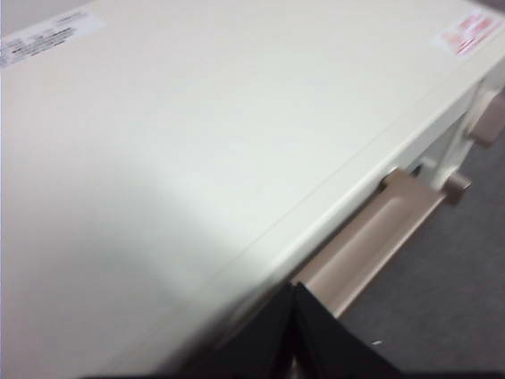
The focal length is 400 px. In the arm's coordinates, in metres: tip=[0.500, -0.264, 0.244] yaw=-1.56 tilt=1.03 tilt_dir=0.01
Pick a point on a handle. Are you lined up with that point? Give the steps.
Handle: at (371, 237)
Where the gripper would land if lowered vertically: (295, 332)
Error right in the image ≈ 0.033 m
Error up in the image ≈ 0.048 m
Image right, in the arm's axes = (cos(yaw), sin(yaw)) = (cos(-1.56), sin(-1.56)) = (0.011, -1.000)
Image up, in the arm's axes = (-sin(yaw), cos(yaw)) = (1.000, 0.011)
Move = error right × image right + error up × image up = 0.033 × (0.011, -1.000) + 0.048 × (1.000, 0.011) = (0.048, -0.032) m
Goal = tip + move = (0.500, -0.264) + (0.048, -0.032) = (0.548, -0.296) m
Distance to move = √(0.048² + (-0.032)²) = 0.058 m
Lined up (within 0.02 m)? 0.058 ≥ 0.02, so no
